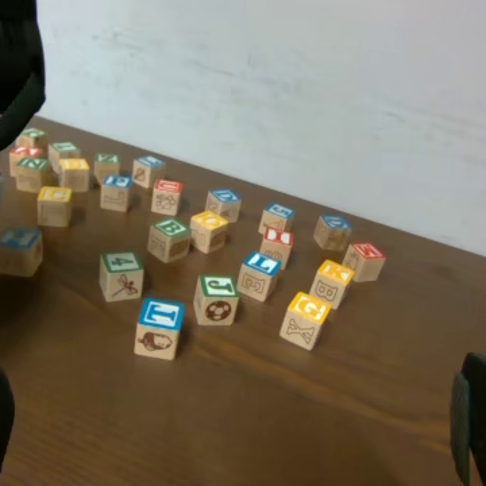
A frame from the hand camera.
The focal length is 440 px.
Query: Is the gripper's right side, from the camera's view, the side facing the yellow-faced cube at pixel (307, 312)?
Result: yes
Query: If the camera pans left, does the blue-edged cube at pixel (159, 319) leave the frame later or earlier than whatever is at the centre right now?
Result: later
Query: To start with the rightmost of the two items in the image, which should the arm pick up, the blue-edged cube at pixel (159, 319) or the yellow-faced cube at pixel (307, 312)?
Result: the yellow-faced cube
